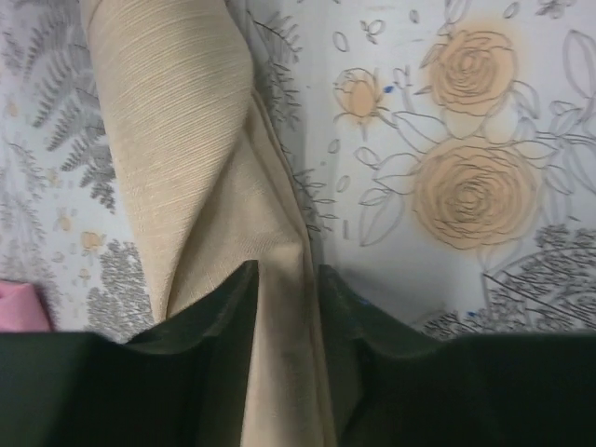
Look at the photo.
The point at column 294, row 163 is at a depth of 6 inches.
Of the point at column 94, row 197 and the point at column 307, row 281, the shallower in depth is the point at column 307, row 281.
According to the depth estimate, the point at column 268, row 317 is 6 inches from the camera.
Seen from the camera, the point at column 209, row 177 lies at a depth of 5 inches.
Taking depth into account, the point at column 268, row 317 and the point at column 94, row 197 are 6 inches apart.
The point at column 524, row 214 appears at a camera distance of 5 inches.
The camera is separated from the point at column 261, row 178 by 6 inches.
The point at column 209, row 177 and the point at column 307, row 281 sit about 2 inches from each other.
